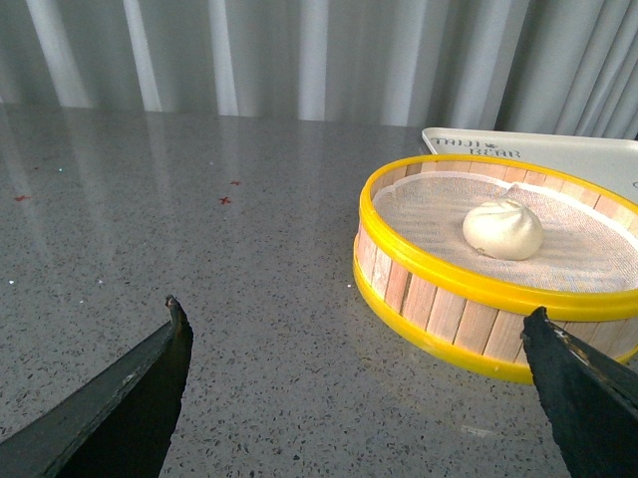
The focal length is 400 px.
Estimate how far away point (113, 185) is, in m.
0.455
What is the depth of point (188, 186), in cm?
46.0
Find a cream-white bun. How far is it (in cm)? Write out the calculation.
Pixel: (501, 228)
Edges: (463, 229), (542, 229)
Span in the image = 542 - 463 = 79 px
Actual span ≈ 5.7 cm
Distance = focal length * actual span / span in the image = 400 * 5.7 / 79 = 28.9 cm
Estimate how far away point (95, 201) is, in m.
0.419
